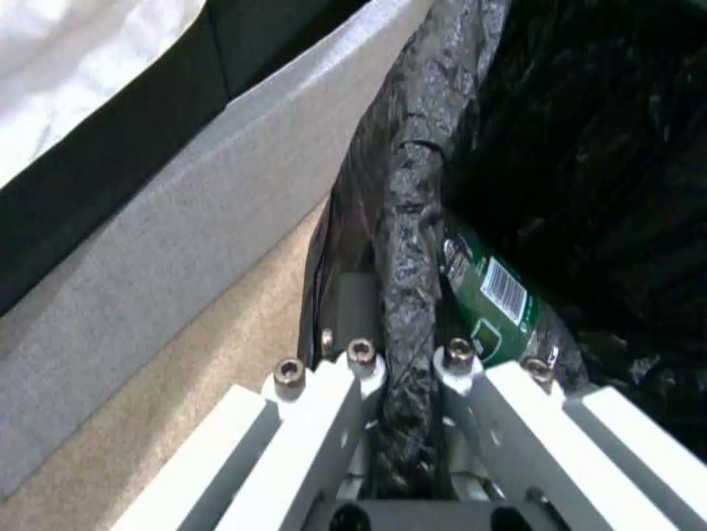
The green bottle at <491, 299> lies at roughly 19.6 cm from the camera.
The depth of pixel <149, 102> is 33.5 cm.
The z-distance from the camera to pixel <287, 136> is 49.0 cm.
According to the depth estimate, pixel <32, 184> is 27.0 cm from the camera.
